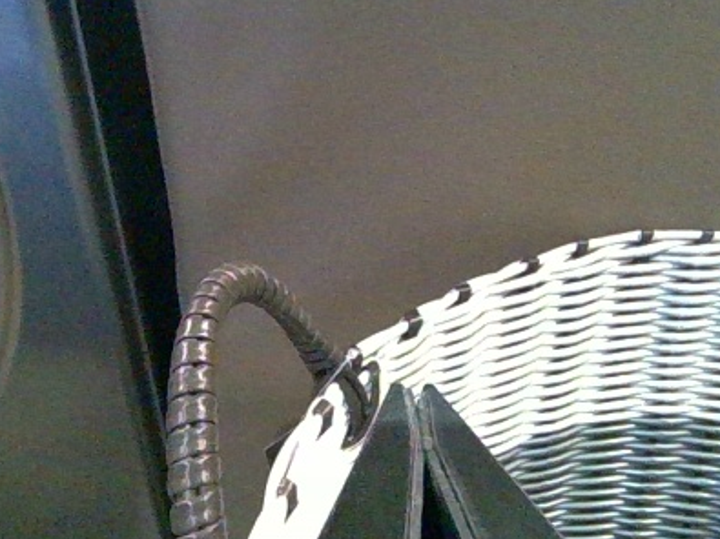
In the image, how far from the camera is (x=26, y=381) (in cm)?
40.0

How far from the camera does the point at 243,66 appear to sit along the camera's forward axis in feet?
1.06

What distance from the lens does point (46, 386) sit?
0.40 meters

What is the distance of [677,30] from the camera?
0.31 meters

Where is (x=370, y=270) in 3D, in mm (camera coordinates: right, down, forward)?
(5, 0, 380)

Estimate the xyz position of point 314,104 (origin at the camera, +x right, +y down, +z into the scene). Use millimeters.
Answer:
(-21, -76, 331)

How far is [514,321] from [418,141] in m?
0.10

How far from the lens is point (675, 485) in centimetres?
43.6

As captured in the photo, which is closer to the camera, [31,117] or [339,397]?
[339,397]

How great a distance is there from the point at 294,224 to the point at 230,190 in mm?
36

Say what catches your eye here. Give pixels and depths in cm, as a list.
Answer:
- grey-white woven basket (664, 397): 41.0 cm

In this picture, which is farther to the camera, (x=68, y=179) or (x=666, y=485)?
(x=666, y=485)

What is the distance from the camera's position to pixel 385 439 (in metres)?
0.09

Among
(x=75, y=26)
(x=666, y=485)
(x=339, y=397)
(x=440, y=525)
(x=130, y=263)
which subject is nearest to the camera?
(x=440, y=525)

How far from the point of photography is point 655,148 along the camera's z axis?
13.59 inches

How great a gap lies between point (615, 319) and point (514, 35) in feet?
0.52

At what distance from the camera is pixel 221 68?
32.3 cm

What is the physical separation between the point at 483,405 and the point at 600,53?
175 millimetres
